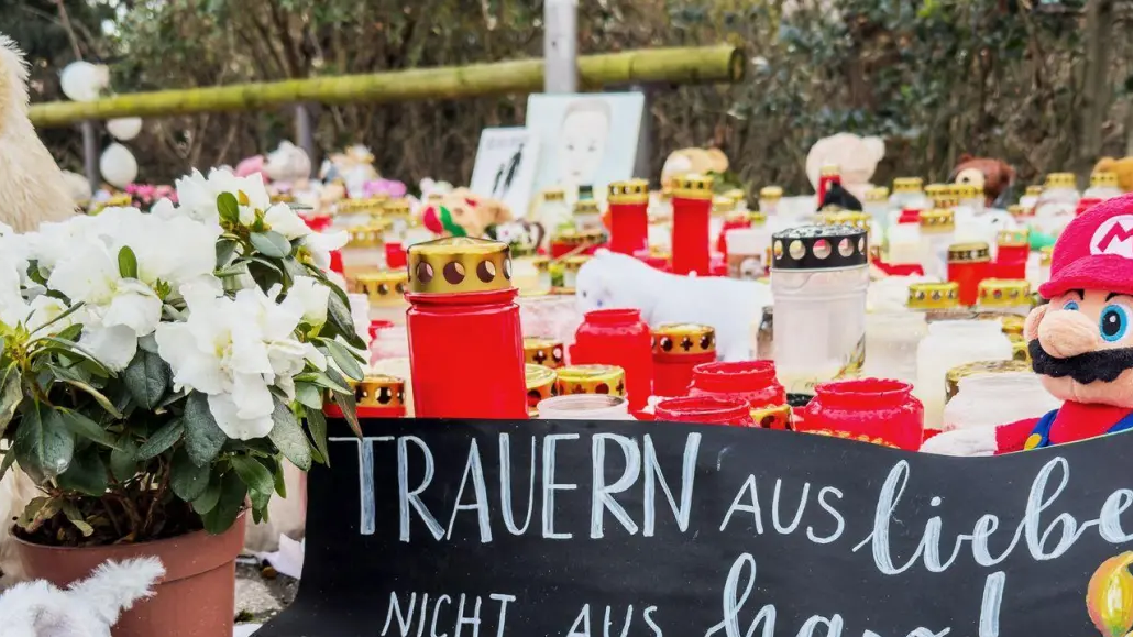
Operator: Give the depth of pixel <846, 571> relative to the camera. Use cm.
Robot: That's 95.5 cm.
Operator: So how far away from us is pixel <648, 453> in this picture in cm?
Robot: 102.4 cm from the camera.
Operator: is the terracotta flower pot further away than 200 cm from cam
(Y/N)
Robot: N.
Operator: What's the distance from my viewpoint to the super mario plush toy @ <1113, 319> in cm?
Robot: I'd say 91.6 cm.
Operator: Compute the depth of pixel <1025, 556> in camera coordinates. Use cm.
Robot: 90.7 cm from the camera.
Operator: How far back from the lens is pixel <229, 397> in cm?
Robot: It's roughly 94.1 cm from the lens.
Operator: Tell me how far it is between pixel <648, 453> and the super mario plush toy @ <1113, 319>. Use cm.
Robot: It's about 26.6 cm.
